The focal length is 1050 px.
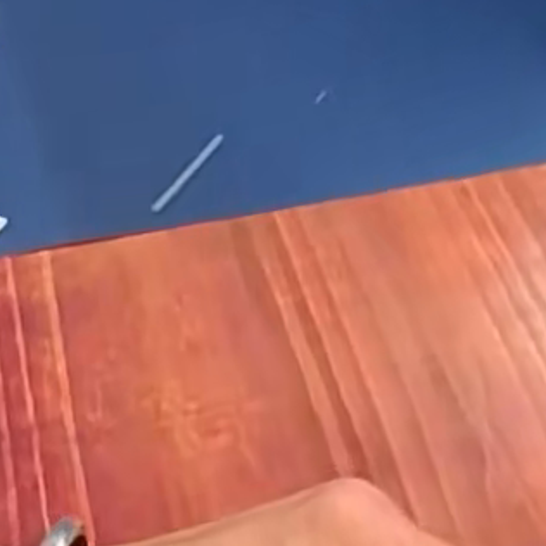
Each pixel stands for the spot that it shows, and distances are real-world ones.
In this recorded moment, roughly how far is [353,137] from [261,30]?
122 mm

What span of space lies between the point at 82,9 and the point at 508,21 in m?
0.311

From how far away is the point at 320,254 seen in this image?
1.695 feet

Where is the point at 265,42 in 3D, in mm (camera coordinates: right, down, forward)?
(-6, -177, 795)

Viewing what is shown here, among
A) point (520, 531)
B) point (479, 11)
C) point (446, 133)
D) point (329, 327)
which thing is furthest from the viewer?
point (446, 133)

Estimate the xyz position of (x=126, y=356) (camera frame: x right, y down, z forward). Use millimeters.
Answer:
(-65, 37, 470)

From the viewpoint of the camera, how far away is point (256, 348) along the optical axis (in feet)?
1.592

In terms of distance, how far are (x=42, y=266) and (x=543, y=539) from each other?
9.70 inches

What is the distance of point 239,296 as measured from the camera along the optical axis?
0.499 m

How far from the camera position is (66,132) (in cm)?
86.7

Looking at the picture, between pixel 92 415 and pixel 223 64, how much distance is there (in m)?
0.436

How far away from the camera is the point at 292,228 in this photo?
0.523 meters

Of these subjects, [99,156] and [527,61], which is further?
[99,156]

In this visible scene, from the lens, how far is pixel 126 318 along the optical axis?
481mm

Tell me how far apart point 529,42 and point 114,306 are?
0.394m

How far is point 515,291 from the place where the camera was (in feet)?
1.712

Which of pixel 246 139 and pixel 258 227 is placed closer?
pixel 258 227

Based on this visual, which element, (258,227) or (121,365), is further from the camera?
(258,227)

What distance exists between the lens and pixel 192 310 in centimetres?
49.0

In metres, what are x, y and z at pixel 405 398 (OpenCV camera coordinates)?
(0.057, 0.054, 0.478)

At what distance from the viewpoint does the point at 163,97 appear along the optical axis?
0.851m

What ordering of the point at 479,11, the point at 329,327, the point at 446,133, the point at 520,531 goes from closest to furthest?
the point at 520,531, the point at 329,327, the point at 479,11, the point at 446,133

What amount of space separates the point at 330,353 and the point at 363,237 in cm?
6.7
